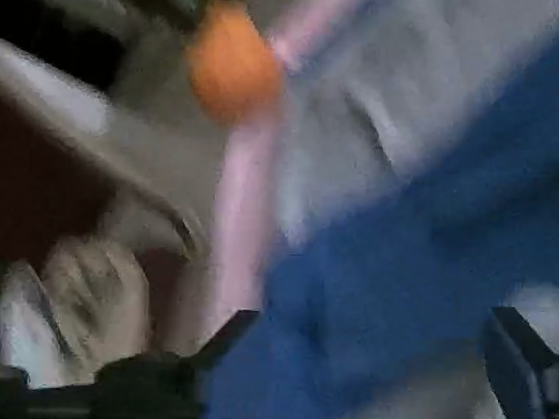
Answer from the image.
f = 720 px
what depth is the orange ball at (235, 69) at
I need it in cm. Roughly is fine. Roughly 71 cm from the viewpoint.
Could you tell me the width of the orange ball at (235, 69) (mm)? I'd estimate 90 mm.
